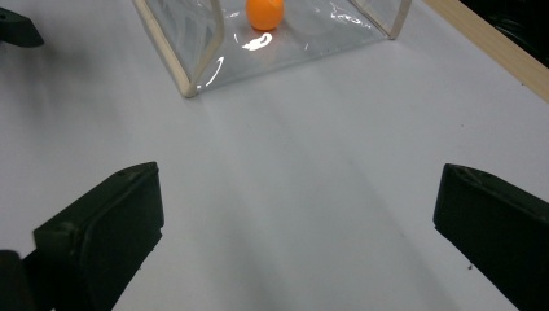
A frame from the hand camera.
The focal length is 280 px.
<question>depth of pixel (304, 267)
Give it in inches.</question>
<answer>7.4</answer>
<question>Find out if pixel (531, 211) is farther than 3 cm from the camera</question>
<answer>Yes</answer>
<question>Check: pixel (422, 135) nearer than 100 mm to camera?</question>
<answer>No</answer>
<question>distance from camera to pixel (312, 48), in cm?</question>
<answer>30.1</answer>
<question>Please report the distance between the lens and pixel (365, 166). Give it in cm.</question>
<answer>23.2</answer>
